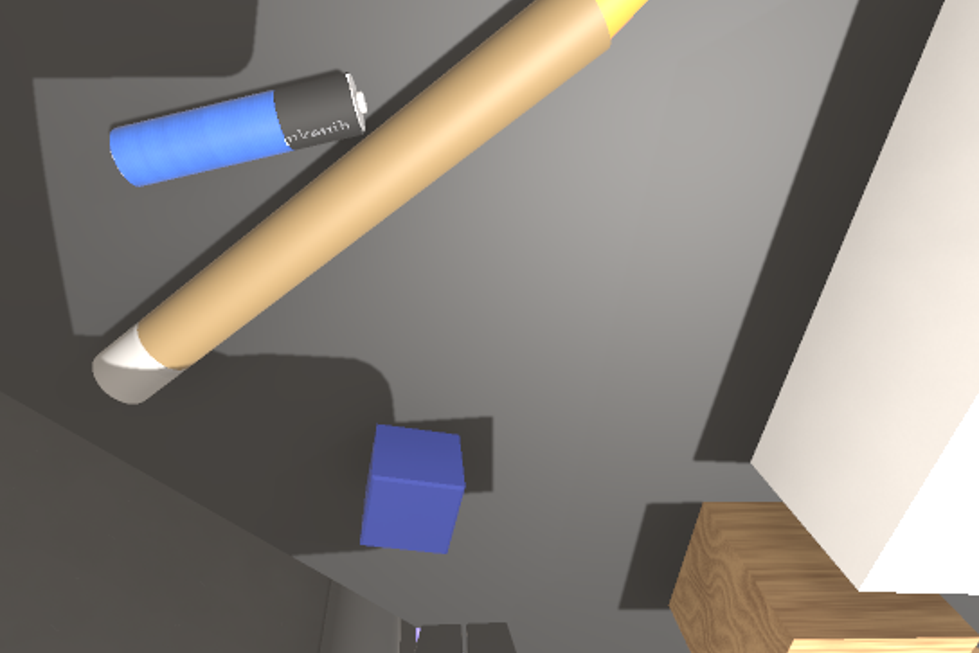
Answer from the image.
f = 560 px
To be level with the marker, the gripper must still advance 4 centimeters.
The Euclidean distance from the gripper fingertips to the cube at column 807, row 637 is 8 centimeters.
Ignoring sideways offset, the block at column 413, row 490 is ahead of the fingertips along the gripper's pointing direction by 3 centimeters.
